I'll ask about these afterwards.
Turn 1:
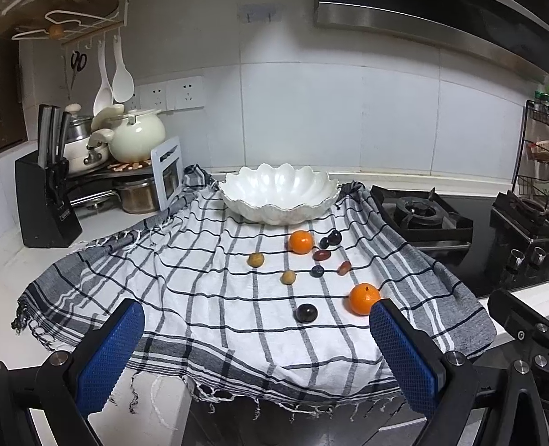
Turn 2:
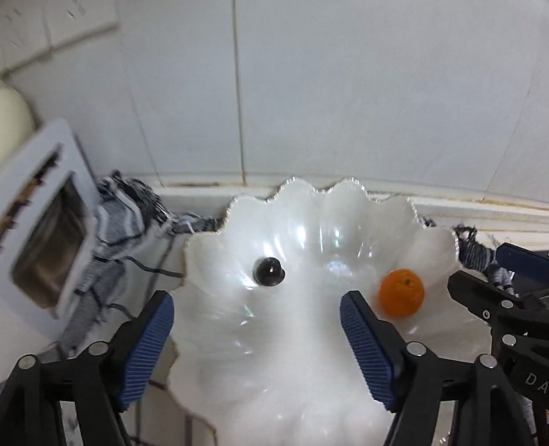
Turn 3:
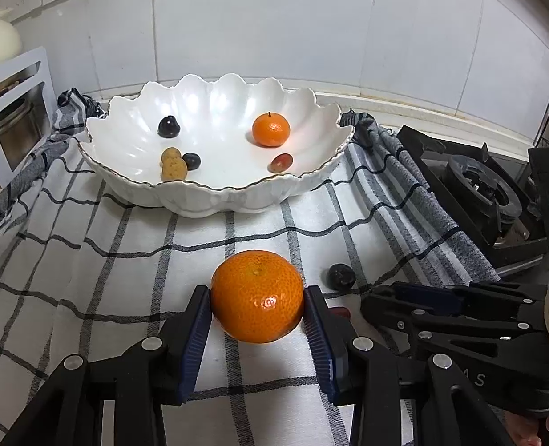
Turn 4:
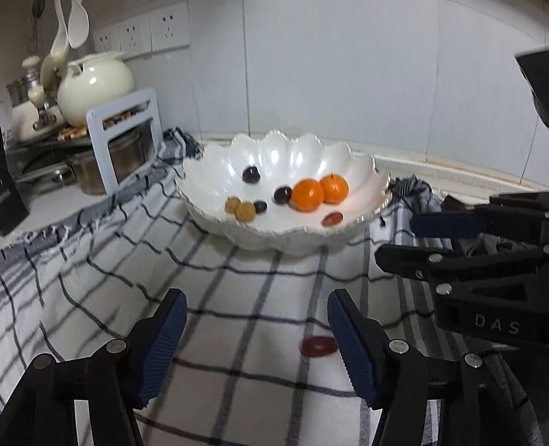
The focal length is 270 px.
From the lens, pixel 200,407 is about 6.7 inches away.
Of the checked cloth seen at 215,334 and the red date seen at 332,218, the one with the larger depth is the red date.
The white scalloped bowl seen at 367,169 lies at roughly 15.3 inches from the camera.
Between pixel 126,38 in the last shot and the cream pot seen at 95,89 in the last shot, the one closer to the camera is the cream pot seen at 95,89 in the last shot.
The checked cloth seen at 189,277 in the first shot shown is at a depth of 17.2 inches.
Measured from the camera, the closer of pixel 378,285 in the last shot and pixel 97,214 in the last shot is pixel 378,285 in the last shot.
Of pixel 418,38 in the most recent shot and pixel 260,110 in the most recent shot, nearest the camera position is pixel 418,38 in the most recent shot.
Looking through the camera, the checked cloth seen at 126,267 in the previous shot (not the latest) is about 7.6 inches away.
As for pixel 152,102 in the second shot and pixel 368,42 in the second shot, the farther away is pixel 152,102 in the second shot.
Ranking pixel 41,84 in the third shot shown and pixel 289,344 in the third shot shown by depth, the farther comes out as pixel 41,84 in the third shot shown.
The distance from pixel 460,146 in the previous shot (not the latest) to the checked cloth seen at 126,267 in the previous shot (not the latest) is 17.7 inches.
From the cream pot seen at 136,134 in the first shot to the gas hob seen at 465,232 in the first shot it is 30.6 inches.
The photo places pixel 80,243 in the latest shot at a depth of 12.6 inches.
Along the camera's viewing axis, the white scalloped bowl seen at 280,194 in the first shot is 28.5 inches out.
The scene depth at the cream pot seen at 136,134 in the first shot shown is 22.7 inches.
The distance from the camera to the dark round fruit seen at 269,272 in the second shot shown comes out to 10.0 inches.
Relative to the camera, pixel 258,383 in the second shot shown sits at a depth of 7.8 inches.
